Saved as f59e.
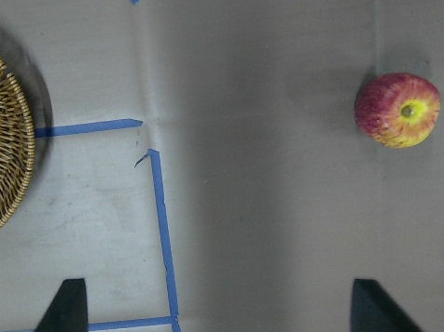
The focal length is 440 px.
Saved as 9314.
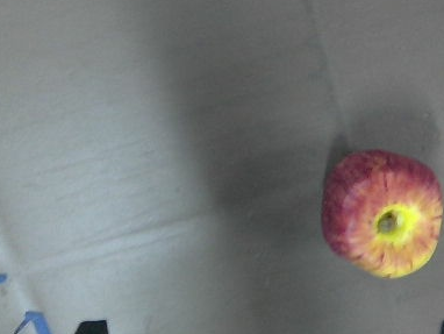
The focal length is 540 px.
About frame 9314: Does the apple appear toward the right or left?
right
